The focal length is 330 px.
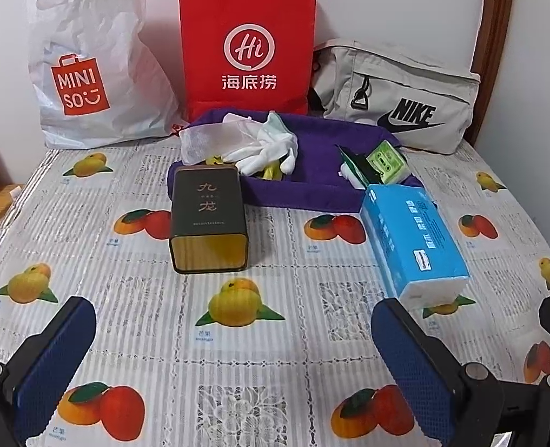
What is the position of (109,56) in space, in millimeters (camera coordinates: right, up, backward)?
(-234, 242, -392)

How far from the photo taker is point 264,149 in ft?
1.465

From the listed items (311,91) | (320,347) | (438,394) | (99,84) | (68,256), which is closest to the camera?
(438,394)

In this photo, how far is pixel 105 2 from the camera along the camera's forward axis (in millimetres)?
344

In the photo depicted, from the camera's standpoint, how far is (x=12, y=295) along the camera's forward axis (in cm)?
29.0

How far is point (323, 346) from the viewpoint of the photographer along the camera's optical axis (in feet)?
1.016

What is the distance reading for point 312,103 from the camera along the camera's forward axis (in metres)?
0.674

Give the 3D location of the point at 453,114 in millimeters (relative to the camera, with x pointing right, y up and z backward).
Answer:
(364, 208, -572)

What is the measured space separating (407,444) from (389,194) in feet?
0.945

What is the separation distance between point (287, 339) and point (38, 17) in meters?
0.539

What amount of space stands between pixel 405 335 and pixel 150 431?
0.245m

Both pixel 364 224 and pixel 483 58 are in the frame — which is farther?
pixel 483 58

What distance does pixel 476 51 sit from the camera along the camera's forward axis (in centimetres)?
66.7

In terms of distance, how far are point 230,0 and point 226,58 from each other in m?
0.105

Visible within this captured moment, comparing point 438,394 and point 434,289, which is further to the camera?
point 434,289

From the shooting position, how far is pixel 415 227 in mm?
362

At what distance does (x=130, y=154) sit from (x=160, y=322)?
32.4 cm

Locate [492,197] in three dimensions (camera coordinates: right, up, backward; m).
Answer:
(0.418, 0.042, -0.533)

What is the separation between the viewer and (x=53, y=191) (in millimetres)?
428

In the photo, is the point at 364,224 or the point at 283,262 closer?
the point at 283,262

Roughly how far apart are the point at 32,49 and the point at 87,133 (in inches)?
7.08

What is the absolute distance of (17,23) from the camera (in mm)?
444

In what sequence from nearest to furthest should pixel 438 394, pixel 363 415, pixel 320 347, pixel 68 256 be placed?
pixel 438 394 < pixel 363 415 < pixel 320 347 < pixel 68 256
